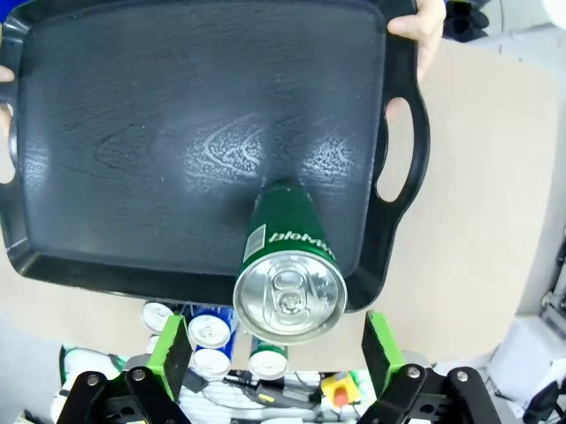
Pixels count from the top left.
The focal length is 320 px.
depth to the point at x=447, y=101: 414 millimeters
depth to the point at x=303, y=405: 736 millimeters
depth to the point at x=451, y=58: 393 millimeters
depth to the point at x=402, y=233: 481 millimeters
